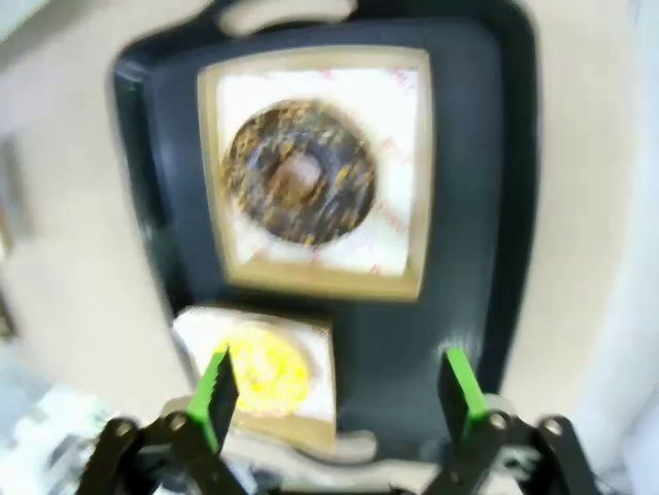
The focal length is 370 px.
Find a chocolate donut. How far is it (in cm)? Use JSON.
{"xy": [300, 186], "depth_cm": 21.7}
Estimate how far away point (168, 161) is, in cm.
27.2
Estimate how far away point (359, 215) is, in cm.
21.9
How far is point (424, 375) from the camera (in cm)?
29.9
